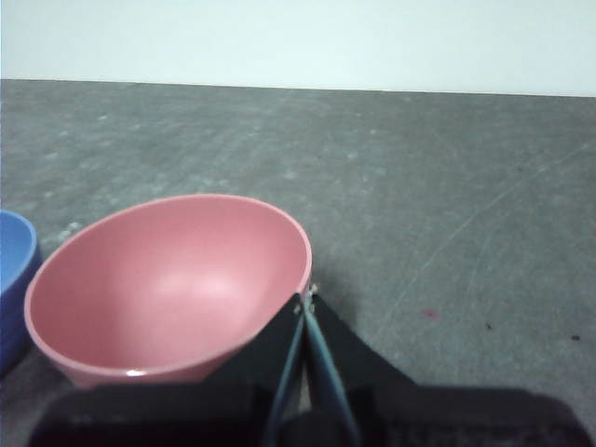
Need depth of the point at x=28, y=17 from the camera. Tell me briefly.
I'd say 80.0 centimeters.
Need depth of the point at x=163, y=340 from the camera. Tell me briefly.
I'd say 25.8 centimeters.
Need depth of the point at x=494, y=353 from the camera. Tell me briefly.
I'd say 26.2 centimeters.
Need depth of the point at x=340, y=70 from the camera. Tell me briefly.
I'd say 73.3 centimeters.
Need depth of the point at x=453, y=306 from the camera. Tell me briefly.
I'd say 29.7 centimeters.
Need depth of the point at x=78, y=44 from the camera. Tell me briefly.
I'd say 81.0 centimeters.
